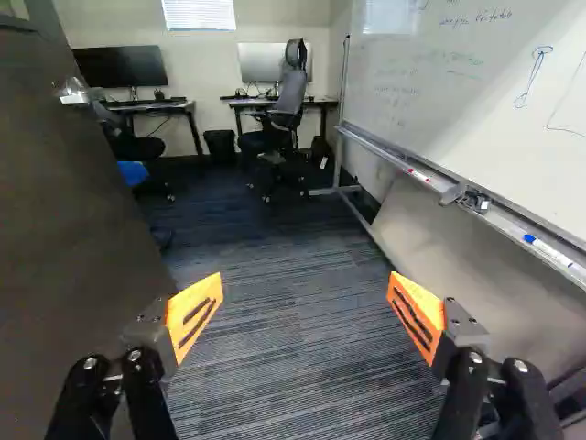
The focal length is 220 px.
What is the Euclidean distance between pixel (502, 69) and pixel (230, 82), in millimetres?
About 2773 mm
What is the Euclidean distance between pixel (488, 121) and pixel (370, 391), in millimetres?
About 1058 mm
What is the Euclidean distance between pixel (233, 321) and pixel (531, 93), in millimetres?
About 1387 mm
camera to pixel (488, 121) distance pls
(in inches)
About 26.7 in
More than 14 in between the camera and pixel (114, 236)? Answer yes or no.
Yes
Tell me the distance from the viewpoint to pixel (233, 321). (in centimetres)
About 111.4 cm
